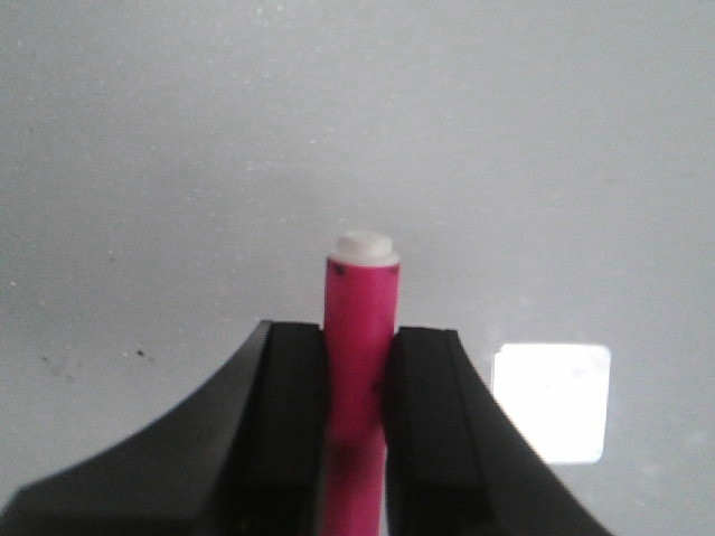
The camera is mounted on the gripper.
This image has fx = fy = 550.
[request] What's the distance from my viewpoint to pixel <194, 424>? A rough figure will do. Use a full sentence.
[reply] The z-distance from the camera to pixel <194, 424> is 3 in.
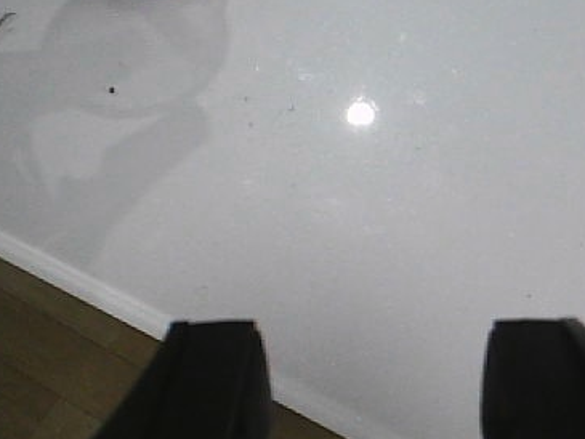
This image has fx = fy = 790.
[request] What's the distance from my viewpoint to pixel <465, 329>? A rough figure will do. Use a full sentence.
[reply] The z-distance from the camera to pixel <465, 329> is 13 in.
